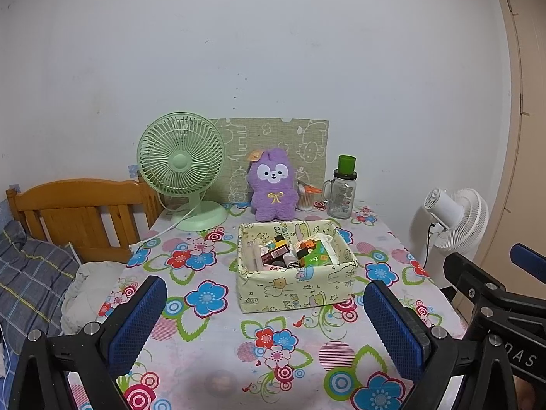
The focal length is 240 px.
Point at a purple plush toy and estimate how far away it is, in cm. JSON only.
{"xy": [270, 175], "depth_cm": 69.1}
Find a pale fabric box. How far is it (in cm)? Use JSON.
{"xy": [277, 289], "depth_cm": 36.2}
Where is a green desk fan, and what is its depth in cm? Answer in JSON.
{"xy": [180, 153], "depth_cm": 51.1}
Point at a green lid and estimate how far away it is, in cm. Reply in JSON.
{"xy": [345, 162], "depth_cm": 65.3}
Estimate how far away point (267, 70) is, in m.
0.642
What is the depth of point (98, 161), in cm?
71.3
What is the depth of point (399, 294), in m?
0.413
